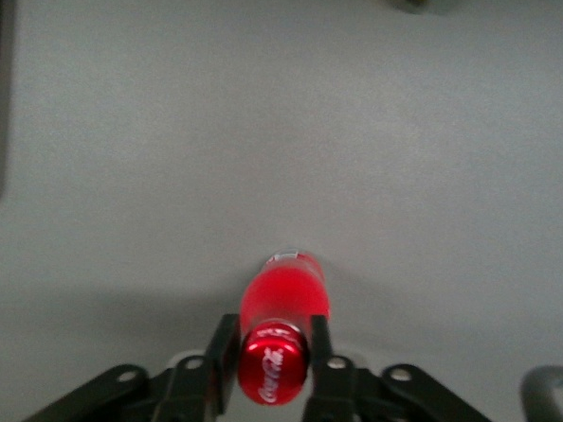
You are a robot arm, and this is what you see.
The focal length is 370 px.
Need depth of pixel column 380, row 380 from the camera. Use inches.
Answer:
The depth is 4 in.
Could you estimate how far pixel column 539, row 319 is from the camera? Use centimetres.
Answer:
The camera is 31 cm from pixel column 539, row 319.
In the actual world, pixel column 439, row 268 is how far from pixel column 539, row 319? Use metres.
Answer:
Somewhere around 0.10 m.
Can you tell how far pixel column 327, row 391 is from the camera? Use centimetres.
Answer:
Somewhere near 10 cm.
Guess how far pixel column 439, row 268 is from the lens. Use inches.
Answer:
About 12 in.
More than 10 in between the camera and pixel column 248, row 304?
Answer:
no
